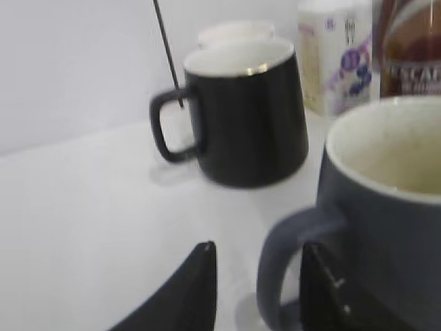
how far forward must the claw go to be level with the gray cup at pixel (418,251)
9 millimetres
In the wrist view, how should the gripper be shifted to sit in line with the gray cup at pixel (418,251)?
Right by 55 millimetres / up by 0 millimetres
